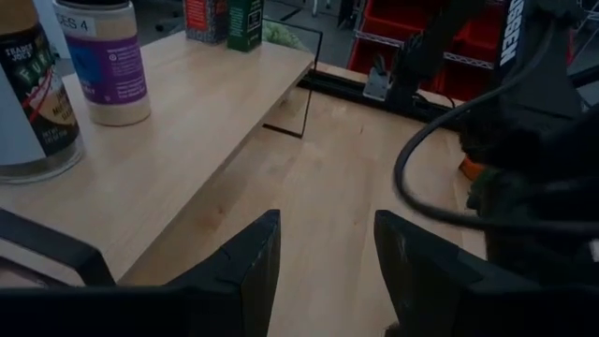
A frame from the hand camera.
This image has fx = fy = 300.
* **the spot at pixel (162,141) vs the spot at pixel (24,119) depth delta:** 3 inches
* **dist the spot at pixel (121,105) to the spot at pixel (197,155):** 3 inches
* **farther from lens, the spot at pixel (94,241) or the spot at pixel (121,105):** the spot at pixel (121,105)
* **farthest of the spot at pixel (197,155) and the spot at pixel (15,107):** the spot at pixel (197,155)
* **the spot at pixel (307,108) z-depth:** 25 inches
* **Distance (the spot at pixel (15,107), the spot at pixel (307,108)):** 20 inches
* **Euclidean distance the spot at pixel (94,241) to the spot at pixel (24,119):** 3 inches
